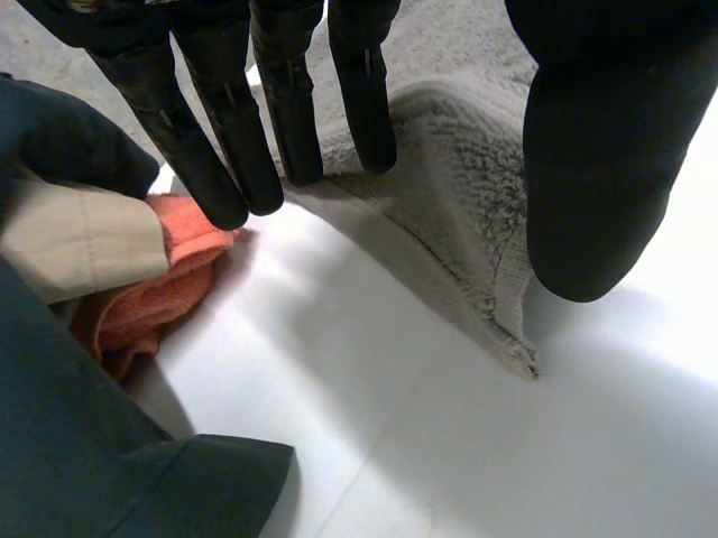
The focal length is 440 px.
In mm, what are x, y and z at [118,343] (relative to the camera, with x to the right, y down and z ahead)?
(-127, 37, 229)

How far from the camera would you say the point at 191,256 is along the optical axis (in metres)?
0.218

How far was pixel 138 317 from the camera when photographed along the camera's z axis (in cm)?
22.0

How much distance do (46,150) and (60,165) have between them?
0.043 ft

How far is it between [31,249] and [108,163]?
107mm

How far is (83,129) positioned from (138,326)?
0.113m

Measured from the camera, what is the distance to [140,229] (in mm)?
204

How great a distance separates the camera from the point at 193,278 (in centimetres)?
23.5

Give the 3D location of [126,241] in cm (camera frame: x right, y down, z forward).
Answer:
(-10.6, -1.4, 19.8)

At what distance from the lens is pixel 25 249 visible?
17.5 cm

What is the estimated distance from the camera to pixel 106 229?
195 millimetres

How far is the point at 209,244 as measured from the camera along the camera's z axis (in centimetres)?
21.8

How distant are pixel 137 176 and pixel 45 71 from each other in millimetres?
310

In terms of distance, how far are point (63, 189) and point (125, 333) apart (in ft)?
0.250

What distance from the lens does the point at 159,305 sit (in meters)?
0.225

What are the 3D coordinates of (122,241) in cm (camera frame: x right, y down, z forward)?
(-10.7, -1.4, 19.7)

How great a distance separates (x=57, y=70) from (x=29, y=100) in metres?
0.370

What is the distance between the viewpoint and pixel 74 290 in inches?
7.20
